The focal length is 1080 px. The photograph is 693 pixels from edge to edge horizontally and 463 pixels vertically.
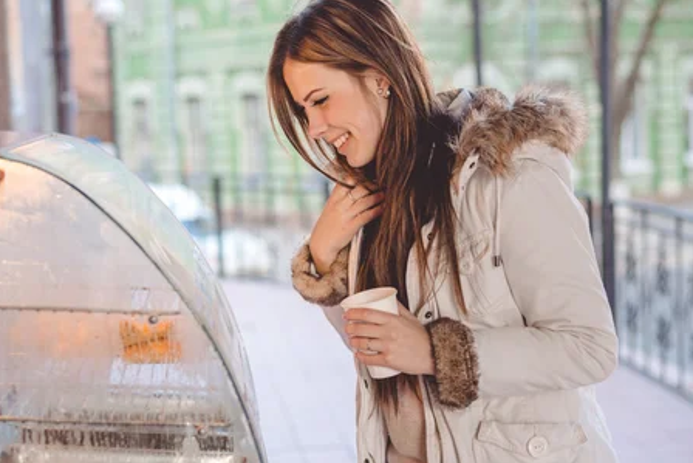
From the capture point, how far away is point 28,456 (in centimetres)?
202

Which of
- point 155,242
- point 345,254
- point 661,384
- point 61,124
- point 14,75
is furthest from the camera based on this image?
point 61,124

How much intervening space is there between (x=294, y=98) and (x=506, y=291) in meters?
0.59

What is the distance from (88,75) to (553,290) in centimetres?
2714

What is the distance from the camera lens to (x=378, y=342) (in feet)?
6.62

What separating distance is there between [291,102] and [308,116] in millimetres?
130

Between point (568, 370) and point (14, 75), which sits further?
point (14, 75)

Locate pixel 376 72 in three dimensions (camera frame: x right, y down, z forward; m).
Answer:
(0.06, -0.31, 2.10)

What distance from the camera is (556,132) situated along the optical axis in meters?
2.01

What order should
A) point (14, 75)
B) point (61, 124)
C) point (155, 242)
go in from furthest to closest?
point (61, 124), point (14, 75), point (155, 242)

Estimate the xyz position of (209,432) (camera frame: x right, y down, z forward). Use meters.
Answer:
(-0.25, 0.36, 1.95)

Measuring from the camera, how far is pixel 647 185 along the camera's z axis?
23.0 meters

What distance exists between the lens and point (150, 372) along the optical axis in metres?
1.94

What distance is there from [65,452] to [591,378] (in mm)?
983

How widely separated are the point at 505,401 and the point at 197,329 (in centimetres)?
59

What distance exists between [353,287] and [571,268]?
499 mm

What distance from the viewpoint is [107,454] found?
6.58ft

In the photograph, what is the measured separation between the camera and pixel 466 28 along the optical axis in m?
21.1

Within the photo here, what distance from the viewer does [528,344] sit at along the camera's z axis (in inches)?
76.9

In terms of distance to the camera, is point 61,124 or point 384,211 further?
point 61,124

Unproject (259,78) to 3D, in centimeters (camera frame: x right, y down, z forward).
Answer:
(-191, -336, 2349)

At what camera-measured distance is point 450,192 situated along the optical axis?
207cm
